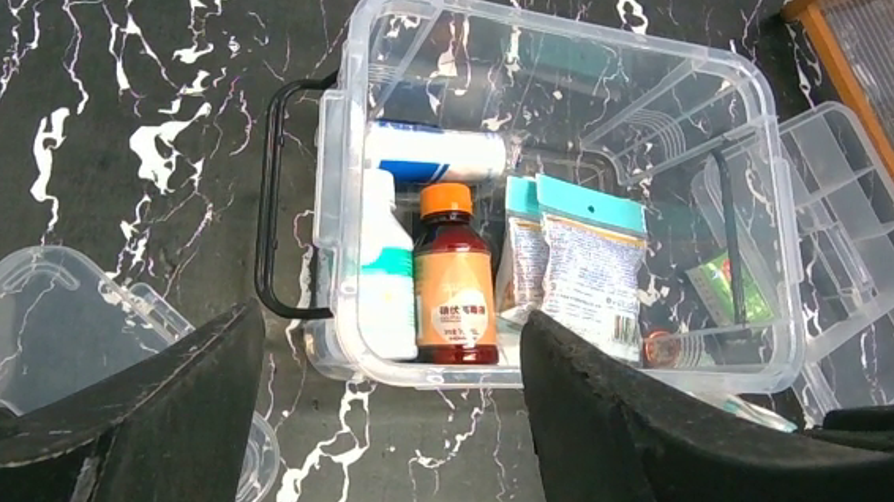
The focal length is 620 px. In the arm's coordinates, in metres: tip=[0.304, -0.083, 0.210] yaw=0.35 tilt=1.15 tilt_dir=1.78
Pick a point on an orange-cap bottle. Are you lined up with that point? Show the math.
Orange-cap bottle: at (450, 251)
Where the gripper would land if lowered straight down: (286, 369)
Error right in the picture ~ 0.077 m
Error up in the picture ~ 0.059 m
Picture right, in the arm's axes = (cos(yaw), sin(yaw)) = (cos(0.35), sin(0.35)) = (0.939, 0.343)
Picture up, in the arm's axes = (-sin(yaw), cos(yaw)) = (-0.343, 0.939)
Move = error right * picture right + error up * picture up = 0.077 * (0.939, 0.343) + 0.059 * (-0.343, 0.939) = (0.052, 0.082) m
Target = tip + move = (0.304, -0.083) + (0.052, 0.082) = (0.356, -0.001) m
Distance to move = sqrt(0.052**2 + 0.082**2) = 0.097 m
Lined up (within 0.02 m)? 0.097 >= 0.02, so no
